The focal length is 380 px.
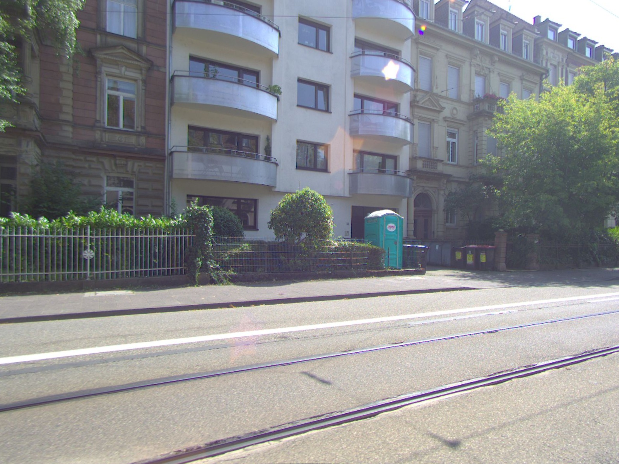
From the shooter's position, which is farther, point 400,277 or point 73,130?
point 73,130

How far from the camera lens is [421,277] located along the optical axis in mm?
12948

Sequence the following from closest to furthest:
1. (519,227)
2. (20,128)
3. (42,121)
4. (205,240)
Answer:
1. (205,240)
2. (20,128)
3. (42,121)
4. (519,227)

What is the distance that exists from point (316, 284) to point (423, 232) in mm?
15141

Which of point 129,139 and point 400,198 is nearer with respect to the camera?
point 129,139

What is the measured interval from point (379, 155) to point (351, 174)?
9.86 feet

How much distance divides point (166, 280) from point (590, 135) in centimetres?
1916

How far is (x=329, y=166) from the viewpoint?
1914cm

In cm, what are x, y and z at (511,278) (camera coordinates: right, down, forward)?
(750, 166, 1416)

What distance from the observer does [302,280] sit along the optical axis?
1110 centimetres

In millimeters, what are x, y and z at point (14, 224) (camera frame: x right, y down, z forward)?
(-7060, -163, 9132)

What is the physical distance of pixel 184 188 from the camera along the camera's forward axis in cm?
1596

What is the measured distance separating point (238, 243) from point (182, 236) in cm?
211

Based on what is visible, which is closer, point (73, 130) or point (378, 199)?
point (73, 130)

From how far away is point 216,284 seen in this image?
9821 mm

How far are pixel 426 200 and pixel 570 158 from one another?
24.9 feet

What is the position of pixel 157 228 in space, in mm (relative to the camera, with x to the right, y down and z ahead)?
(-4205, -85, 10511)

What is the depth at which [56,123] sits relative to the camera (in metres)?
13.8

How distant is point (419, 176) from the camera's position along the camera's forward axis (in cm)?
2239

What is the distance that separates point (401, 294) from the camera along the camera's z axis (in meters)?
9.53

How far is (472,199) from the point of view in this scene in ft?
67.5

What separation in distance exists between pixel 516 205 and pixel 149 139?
1753 centimetres

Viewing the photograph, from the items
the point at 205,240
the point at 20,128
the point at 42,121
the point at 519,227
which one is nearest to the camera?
the point at 205,240
